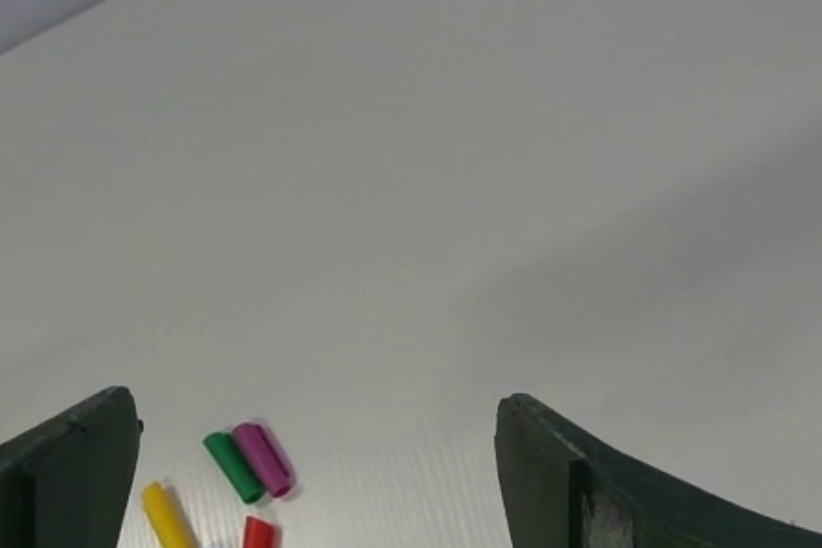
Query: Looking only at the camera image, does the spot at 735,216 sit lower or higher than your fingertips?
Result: higher
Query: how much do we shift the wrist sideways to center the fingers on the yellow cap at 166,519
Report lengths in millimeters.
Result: left by 86 millimeters
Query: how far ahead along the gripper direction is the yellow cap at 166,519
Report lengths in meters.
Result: 0.072 meters
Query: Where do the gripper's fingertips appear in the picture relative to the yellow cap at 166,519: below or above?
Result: above
